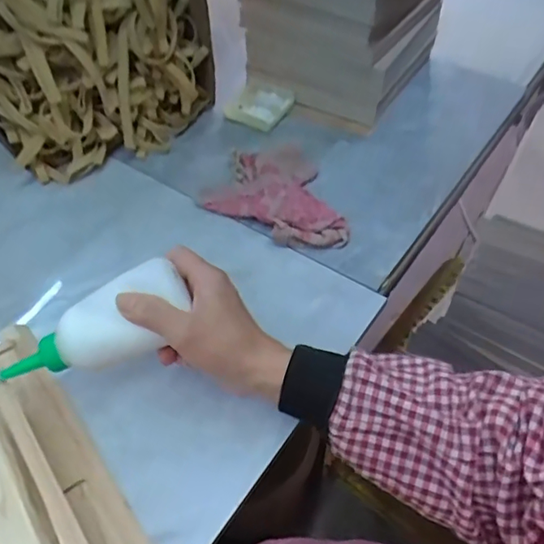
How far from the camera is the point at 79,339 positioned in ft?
1.32

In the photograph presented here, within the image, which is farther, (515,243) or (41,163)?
(41,163)

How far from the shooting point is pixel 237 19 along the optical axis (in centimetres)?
69.7

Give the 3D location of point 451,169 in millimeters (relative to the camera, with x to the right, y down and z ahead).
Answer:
(217, -124, 654)

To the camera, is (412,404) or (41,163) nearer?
(412,404)

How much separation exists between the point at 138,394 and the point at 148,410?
0.02m

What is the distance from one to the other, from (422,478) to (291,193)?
1.015 feet

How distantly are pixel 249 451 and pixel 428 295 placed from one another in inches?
25.16

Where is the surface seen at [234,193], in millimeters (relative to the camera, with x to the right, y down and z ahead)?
(-41, -86, 595)

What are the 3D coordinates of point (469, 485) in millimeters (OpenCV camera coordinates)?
(125, 134, 342)

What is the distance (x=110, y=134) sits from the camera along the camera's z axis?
0.64 metres

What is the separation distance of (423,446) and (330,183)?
327mm

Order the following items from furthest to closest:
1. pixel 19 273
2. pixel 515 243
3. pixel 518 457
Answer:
pixel 19 273
pixel 515 243
pixel 518 457

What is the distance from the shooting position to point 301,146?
2.090 ft

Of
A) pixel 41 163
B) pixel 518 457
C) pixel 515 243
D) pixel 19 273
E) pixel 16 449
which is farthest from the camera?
pixel 41 163

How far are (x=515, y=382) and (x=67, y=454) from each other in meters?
0.33

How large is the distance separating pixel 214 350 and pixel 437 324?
349 millimetres

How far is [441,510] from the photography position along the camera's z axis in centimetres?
36.4

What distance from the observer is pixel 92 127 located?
62.8 centimetres

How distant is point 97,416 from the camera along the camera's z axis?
0.45m

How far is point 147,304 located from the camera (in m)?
0.39

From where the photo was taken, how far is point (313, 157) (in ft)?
2.06

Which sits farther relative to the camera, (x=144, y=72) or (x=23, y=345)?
(x=144, y=72)
